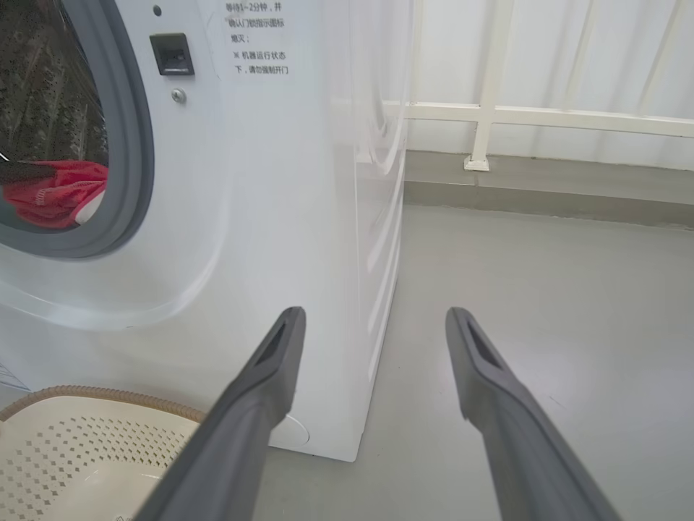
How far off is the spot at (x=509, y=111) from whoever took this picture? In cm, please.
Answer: 103 centimetres
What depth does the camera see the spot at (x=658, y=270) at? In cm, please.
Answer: 78 centimetres
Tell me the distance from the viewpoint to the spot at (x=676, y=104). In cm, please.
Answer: 96 centimetres
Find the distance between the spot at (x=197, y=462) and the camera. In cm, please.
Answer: 6 centimetres
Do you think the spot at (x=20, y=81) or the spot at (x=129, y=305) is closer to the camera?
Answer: the spot at (x=129, y=305)
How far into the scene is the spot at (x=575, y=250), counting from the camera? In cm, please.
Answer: 86 centimetres
